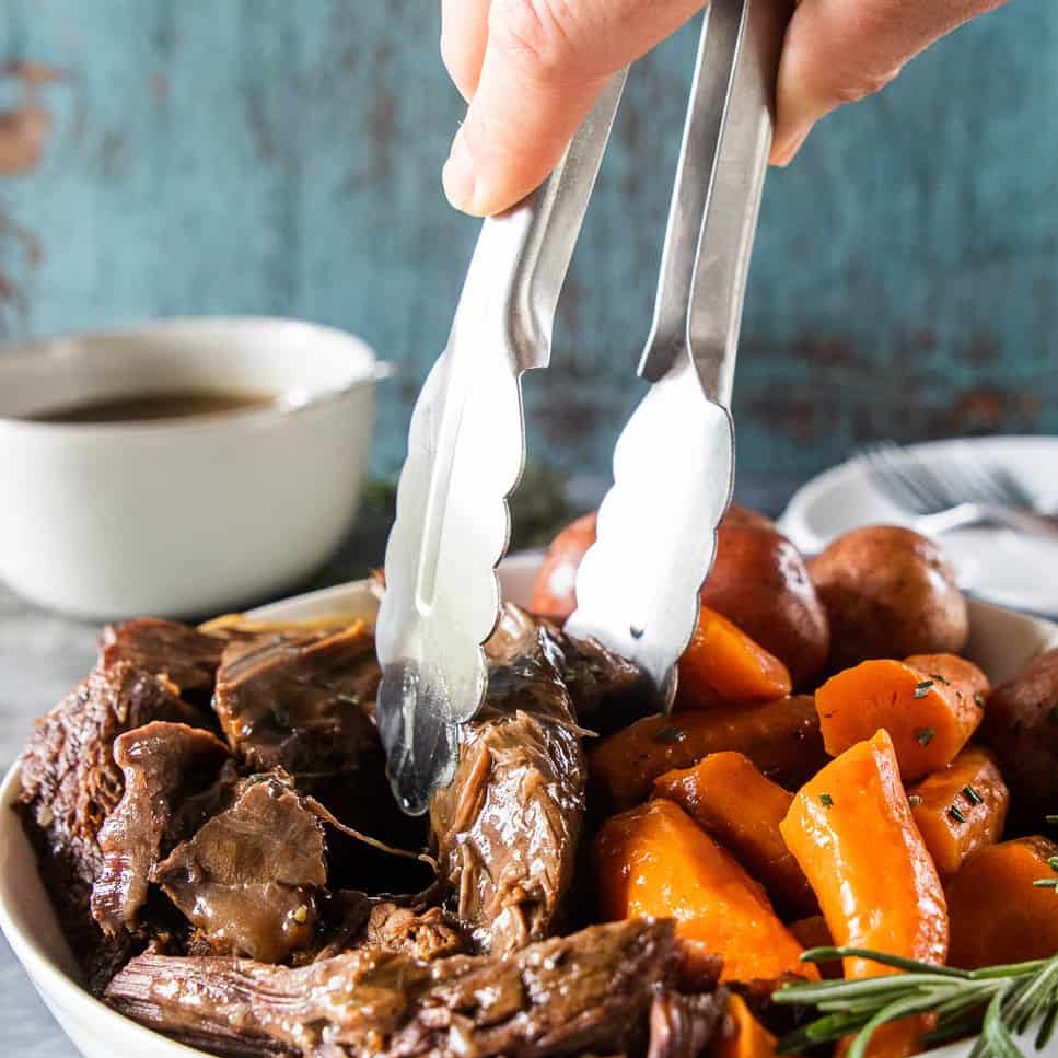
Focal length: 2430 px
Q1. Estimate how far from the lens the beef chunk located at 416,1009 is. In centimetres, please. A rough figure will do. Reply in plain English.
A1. The beef chunk located at 416,1009 is at a depth of 47 cm.

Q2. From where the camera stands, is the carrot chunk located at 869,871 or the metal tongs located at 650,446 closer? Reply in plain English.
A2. Looking at the carrot chunk located at 869,871 and the metal tongs located at 650,446, the camera sits closer to the carrot chunk.

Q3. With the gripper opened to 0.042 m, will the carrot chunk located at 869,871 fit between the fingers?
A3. Yes.

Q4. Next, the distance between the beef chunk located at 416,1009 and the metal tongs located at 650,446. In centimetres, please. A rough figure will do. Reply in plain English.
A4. The segment joining the beef chunk located at 416,1009 and the metal tongs located at 650,446 has a length of 16 cm.

